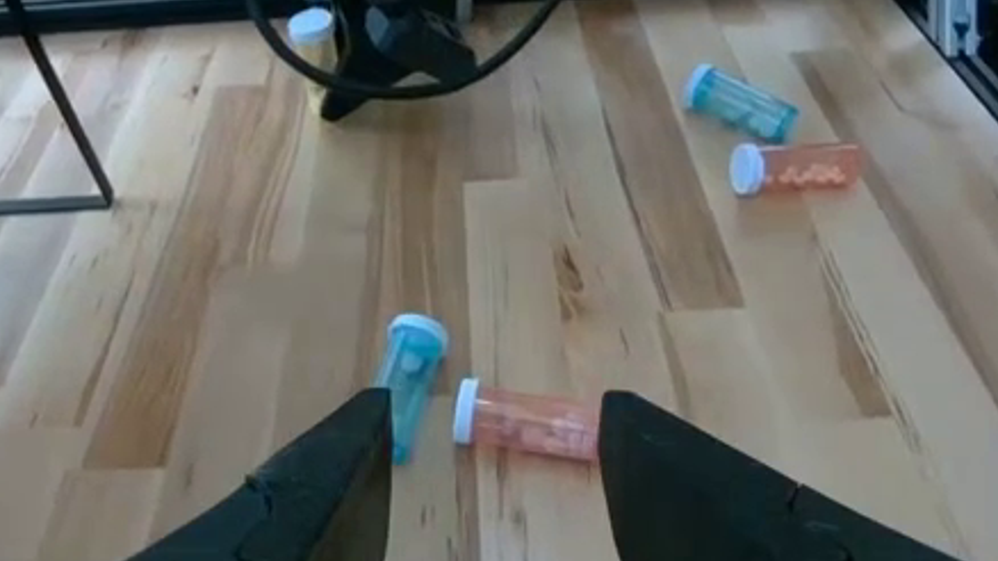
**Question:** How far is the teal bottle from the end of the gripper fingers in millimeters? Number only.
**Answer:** 217

